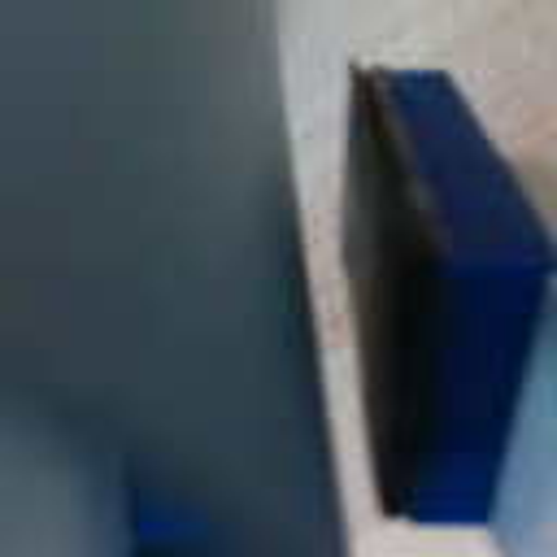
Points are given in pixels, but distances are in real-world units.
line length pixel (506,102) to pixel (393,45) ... 1.2 in
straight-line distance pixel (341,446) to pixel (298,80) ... 3.8 in
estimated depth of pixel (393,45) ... 4.8 in
